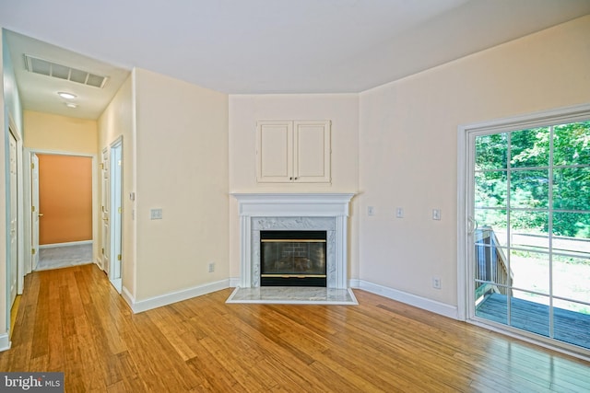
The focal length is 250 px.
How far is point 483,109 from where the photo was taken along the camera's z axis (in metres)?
2.49

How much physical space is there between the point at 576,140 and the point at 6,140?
15.9 feet

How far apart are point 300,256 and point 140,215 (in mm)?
2085

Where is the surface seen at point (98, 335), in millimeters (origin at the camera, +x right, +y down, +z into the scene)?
(-1840, 1302, 2381)

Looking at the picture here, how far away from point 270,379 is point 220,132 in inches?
114

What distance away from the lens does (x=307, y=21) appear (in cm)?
204

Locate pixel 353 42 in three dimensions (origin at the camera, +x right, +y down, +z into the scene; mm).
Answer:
(537, -1411, 2334)

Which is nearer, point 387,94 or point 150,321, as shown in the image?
point 150,321

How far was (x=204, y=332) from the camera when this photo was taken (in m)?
2.42

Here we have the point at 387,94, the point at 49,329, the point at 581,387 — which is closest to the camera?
the point at 581,387

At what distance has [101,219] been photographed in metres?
4.51

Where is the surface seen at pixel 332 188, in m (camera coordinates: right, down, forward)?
(0.52, -0.12, 3.54)

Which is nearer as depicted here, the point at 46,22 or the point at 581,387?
the point at 581,387

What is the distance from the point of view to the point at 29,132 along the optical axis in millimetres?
4215

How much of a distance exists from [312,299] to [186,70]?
3.07m

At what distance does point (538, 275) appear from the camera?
229cm

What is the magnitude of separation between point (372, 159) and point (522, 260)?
1847 mm

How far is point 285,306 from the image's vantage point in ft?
9.75

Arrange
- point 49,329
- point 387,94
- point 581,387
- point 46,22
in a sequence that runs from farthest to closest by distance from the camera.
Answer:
1. point 387,94
2. point 49,329
3. point 46,22
4. point 581,387

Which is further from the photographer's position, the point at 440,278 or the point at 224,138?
the point at 224,138

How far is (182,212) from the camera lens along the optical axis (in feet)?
10.5

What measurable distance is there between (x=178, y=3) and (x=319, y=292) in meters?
3.29

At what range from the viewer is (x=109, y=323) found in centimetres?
260
